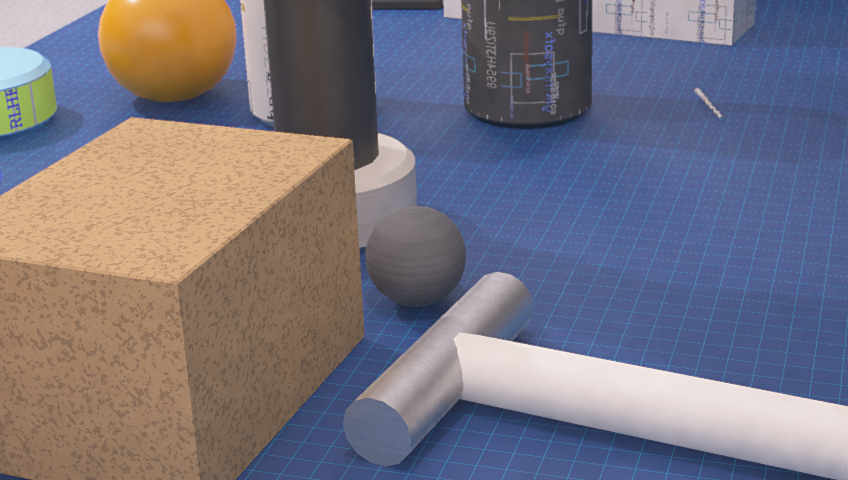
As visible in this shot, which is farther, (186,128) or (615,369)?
(186,128)

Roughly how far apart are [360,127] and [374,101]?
0.02 m

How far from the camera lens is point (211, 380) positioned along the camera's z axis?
19.28 inches

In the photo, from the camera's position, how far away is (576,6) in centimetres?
81.2

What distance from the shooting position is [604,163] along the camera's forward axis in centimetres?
78.1

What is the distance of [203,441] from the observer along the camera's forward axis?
489 millimetres

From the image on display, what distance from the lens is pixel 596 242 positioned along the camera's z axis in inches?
27.10

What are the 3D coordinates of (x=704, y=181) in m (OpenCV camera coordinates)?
(0.142, -0.030, 0.752)

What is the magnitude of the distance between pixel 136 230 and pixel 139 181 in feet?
0.15

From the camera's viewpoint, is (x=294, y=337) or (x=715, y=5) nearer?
(x=294, y=337)

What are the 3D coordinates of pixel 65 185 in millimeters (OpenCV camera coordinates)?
(-131, -20, 541)

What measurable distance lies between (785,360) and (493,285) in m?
0.12

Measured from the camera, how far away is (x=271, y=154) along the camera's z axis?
1.844ft

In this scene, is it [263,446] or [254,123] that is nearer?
[263,446]

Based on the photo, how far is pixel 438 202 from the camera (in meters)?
0.74

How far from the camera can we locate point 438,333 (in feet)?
1.82

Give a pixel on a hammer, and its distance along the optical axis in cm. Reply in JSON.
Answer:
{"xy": [581, 394], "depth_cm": 52.4}

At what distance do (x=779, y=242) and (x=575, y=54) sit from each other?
0.19 m
